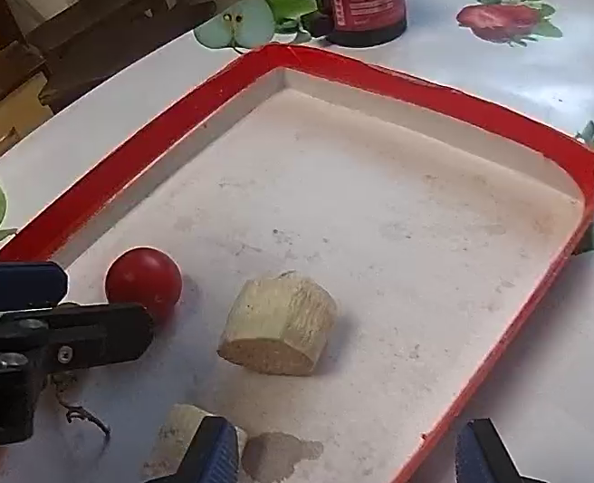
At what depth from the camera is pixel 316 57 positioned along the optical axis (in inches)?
11.58

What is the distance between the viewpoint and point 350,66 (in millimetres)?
281

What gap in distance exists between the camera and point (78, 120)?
1.103 ft

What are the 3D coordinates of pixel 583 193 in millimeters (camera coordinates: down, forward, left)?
(-22, 215, -121)

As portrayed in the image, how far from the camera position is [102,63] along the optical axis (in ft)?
3.733

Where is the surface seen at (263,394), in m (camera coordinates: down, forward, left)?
(0.056, 0.199, 0.013)

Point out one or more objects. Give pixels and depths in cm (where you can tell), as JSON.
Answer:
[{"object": "red tomato", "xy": [144, 281], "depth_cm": 21.7}, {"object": "red-rimmed white tray", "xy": [547, 245]}]

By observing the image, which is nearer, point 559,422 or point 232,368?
point 559,422

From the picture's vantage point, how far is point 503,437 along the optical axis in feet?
0.552

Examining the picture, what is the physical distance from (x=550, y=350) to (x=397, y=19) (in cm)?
24.6

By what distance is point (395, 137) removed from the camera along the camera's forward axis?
27.5cm

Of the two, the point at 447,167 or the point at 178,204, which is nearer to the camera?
the point at 447,167

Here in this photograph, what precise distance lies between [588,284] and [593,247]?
0.066 feet

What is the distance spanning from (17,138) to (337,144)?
1.663m

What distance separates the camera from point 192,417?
0.563ft

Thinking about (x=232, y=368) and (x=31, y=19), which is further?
(x=31, y=19)

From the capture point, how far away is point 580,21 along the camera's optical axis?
0.327 m

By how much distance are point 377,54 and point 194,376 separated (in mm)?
235
